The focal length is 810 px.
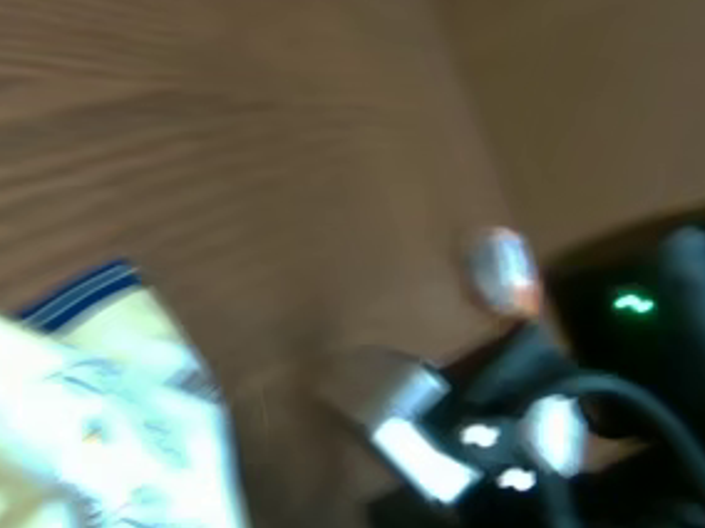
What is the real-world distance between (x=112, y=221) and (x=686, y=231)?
7.05 inches

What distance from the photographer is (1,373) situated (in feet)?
0.54

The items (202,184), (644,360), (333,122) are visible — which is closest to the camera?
(644,360)

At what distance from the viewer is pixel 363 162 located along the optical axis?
1.701 feet

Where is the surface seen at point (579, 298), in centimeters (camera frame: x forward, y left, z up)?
(27.6, -7.0, -1.2)

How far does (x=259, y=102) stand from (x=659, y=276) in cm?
21.2

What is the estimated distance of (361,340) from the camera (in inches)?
16.61

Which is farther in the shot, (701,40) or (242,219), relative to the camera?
(701,40)

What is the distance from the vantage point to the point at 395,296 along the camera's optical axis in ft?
1.61

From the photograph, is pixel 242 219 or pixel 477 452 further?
pixel 242 219

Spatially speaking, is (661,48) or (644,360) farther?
(661,48)

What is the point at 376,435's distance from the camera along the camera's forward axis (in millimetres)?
223

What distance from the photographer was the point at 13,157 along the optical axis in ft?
0.75

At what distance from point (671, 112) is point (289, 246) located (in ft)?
1.89

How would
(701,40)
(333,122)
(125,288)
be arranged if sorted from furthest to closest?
(701,40) → (333,122) → (125,288)

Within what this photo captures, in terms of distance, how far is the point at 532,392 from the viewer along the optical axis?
235 mm

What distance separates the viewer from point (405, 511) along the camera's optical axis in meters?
0.27

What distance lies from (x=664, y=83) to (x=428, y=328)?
1.463 feet

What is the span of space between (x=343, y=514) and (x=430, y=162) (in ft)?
1.22

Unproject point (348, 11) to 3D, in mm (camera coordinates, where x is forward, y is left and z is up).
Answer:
(598, 6, 180)

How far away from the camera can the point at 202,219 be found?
317mm

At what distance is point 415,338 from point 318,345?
135mm

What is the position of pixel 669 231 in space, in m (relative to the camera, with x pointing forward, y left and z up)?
(0.277, -0.096, 0.009)
